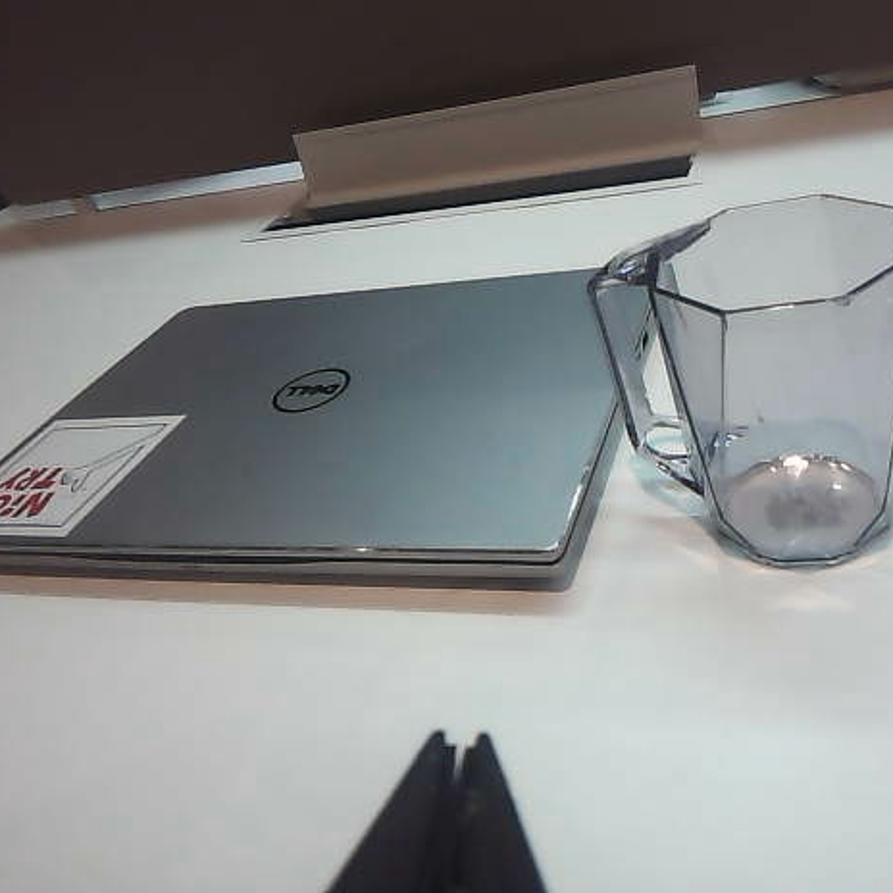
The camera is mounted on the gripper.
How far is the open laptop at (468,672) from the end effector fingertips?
No open laptop visible
